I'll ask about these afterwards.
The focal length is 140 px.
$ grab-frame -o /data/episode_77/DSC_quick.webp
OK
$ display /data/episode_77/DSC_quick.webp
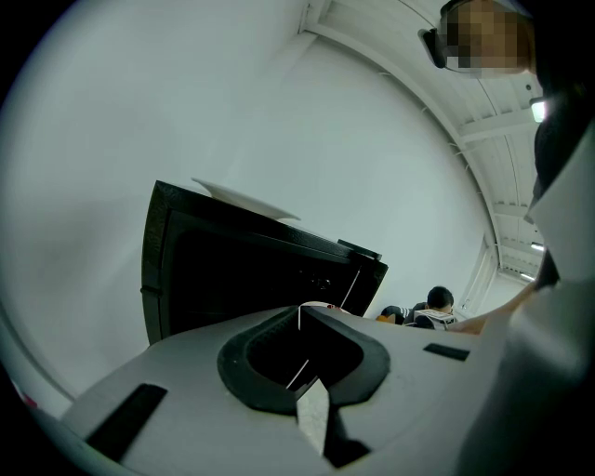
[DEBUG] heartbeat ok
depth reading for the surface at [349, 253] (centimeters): 27.9
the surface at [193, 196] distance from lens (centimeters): 10.6
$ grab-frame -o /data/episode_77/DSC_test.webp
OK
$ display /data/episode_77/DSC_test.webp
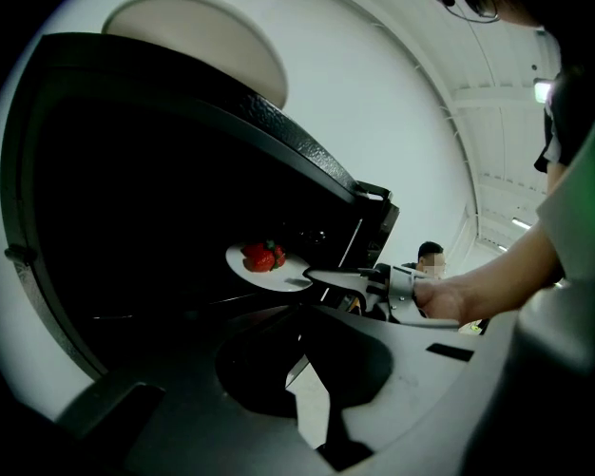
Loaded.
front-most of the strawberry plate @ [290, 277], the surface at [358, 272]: surface at [358, 272]
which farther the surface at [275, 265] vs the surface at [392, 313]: surface at [275, 265]
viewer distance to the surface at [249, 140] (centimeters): 7.4
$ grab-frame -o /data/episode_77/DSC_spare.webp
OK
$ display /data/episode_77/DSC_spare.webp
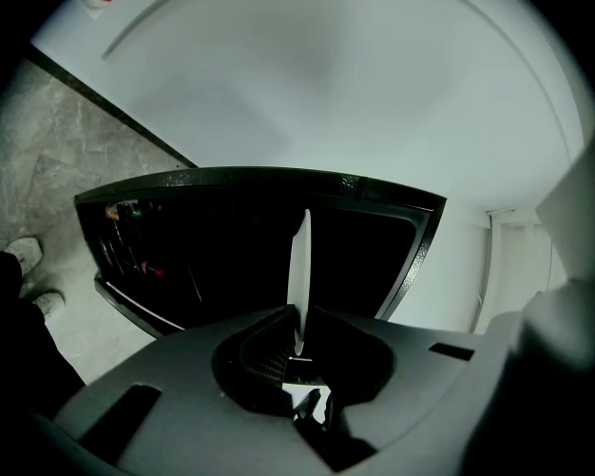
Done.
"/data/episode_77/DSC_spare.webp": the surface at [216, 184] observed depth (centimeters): 14.0
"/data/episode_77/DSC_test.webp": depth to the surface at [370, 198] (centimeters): 22.2
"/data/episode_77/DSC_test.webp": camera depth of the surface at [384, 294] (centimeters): 13.9
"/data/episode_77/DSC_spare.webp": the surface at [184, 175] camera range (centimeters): 13.8
